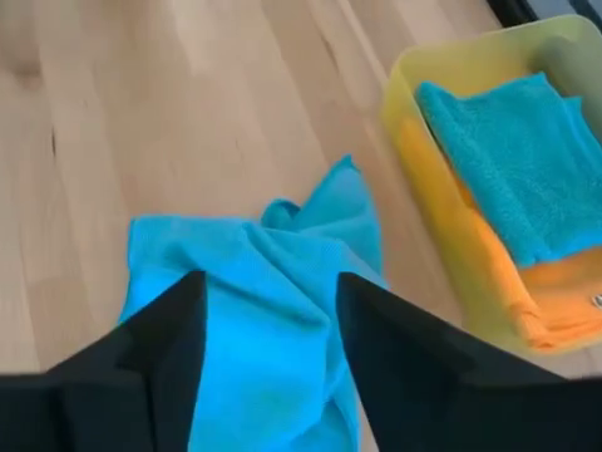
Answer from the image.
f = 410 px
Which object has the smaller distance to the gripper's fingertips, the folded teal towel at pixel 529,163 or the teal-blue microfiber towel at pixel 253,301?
the teal-blue microfiber towel
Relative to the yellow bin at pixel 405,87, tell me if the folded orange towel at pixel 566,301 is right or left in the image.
right
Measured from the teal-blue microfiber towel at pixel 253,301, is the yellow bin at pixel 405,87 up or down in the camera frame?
up
